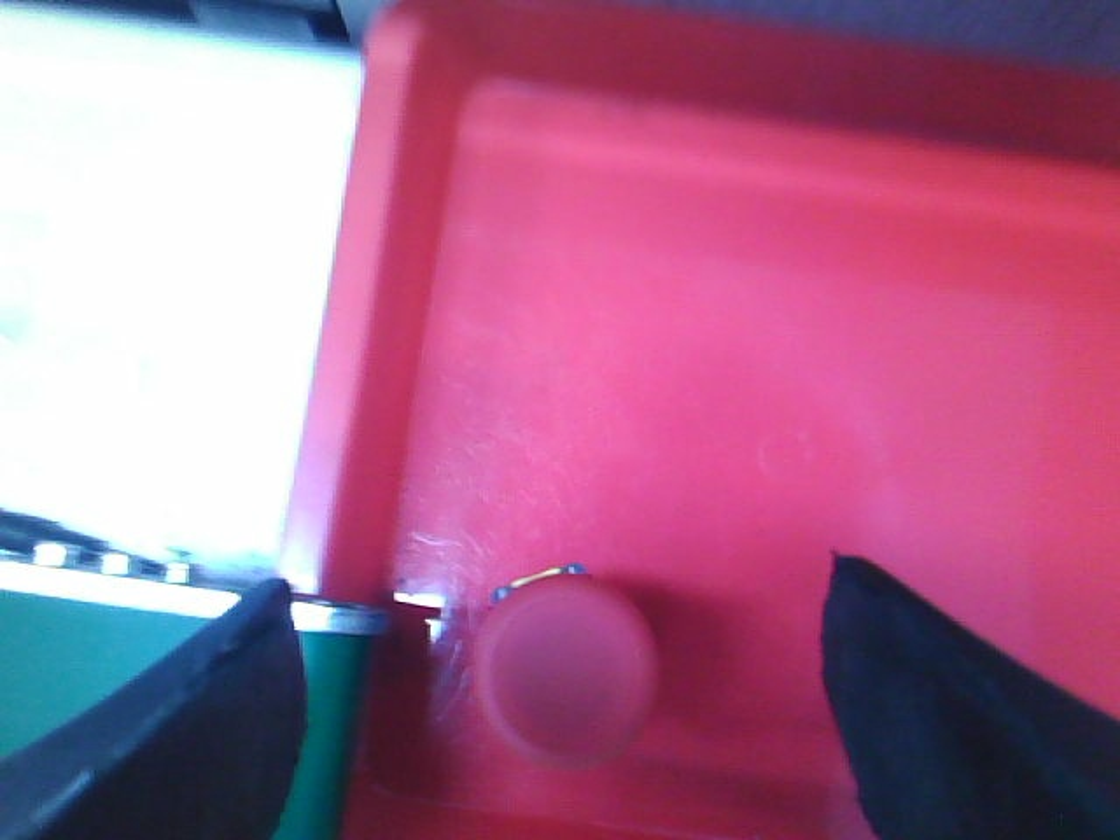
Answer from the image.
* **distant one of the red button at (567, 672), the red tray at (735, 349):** the red tray
